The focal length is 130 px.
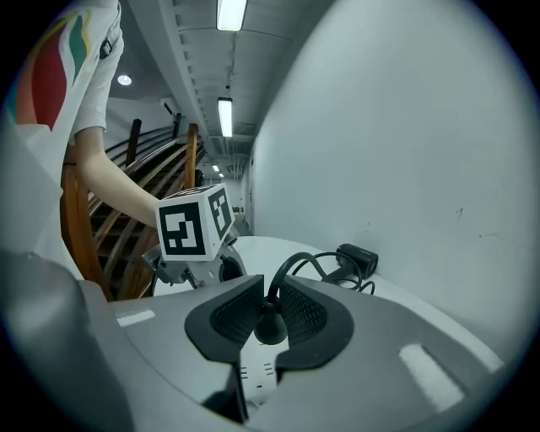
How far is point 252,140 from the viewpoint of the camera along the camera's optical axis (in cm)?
300.2

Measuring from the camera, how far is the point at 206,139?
282.7 cm

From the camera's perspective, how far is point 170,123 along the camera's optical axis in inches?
126.92

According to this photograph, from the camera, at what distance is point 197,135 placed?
6.979ft

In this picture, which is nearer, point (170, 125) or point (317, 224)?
point (317, 224)

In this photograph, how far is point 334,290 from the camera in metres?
0.073

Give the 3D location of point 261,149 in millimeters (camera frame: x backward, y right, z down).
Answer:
(-1989, -173, -1077)

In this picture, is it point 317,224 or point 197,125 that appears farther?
point 197,125

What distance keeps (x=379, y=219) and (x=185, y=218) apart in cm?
43.8

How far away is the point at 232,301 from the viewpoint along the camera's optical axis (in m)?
0.068

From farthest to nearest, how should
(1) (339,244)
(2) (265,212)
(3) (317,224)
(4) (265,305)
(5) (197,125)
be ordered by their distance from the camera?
1. (5) (197,125)
2. (2) (265,212)
3. (3) (317,224)
4. (1) (339,244)
5. (4) (265,305)

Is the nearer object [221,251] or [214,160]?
[221,251]

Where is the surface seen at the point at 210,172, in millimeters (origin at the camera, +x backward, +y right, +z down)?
(-4129, -2154, -1473)

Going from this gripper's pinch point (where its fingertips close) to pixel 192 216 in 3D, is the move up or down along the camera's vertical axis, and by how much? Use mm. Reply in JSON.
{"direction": "up", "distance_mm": 51}

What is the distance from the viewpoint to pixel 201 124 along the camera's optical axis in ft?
6.904

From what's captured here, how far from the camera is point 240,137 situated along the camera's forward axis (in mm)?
2847

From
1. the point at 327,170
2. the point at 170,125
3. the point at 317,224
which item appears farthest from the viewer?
the point at 170,125

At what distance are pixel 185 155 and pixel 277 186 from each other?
6.404ft

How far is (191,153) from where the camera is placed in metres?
2.077

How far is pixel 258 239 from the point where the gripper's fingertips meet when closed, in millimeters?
522

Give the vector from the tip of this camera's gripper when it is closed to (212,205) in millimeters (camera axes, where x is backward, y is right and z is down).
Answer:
(-14, -53, -62)

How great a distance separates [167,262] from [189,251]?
49 millimetres

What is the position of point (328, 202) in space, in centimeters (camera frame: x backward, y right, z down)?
(-52.2, 24.7, -4.9)

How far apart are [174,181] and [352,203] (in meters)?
2.293

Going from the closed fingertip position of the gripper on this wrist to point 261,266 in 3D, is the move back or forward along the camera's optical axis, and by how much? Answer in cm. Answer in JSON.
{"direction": "forward", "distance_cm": 27.5}

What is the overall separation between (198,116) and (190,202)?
9.209 feet

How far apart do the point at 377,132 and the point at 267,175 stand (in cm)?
134.5
